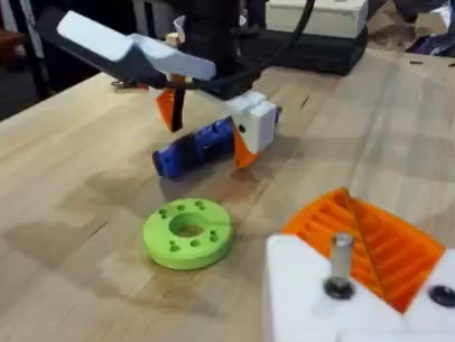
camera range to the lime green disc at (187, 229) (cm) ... 42.3
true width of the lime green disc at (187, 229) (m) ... 0.085
